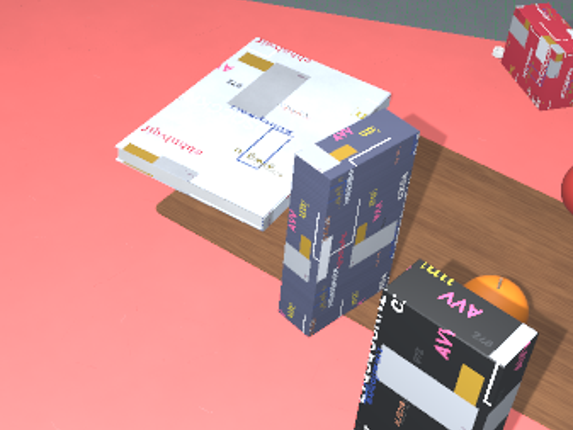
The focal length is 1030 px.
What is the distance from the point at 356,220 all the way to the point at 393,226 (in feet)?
0.198

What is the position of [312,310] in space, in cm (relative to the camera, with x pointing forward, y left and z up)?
(80.6, -2.0, -7.5)

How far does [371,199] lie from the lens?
2.541ft

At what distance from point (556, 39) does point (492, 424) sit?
1.790 ft

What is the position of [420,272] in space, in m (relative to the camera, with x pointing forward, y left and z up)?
(0.647, -0.085, -0.037)

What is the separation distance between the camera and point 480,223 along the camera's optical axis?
0.952 m

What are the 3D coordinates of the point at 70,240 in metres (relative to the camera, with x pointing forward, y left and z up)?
(0.892, 0.186, -0.022)

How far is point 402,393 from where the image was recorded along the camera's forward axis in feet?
2.202

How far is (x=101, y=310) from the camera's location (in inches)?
32.84

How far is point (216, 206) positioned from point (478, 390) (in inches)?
15.16

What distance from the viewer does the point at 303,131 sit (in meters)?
1.007

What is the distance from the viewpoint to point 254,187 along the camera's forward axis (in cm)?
93.8

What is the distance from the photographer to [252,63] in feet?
3.569

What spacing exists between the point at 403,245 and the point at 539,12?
347 millimetres

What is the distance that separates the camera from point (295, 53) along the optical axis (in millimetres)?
1109

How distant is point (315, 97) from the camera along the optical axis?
1.051 metres
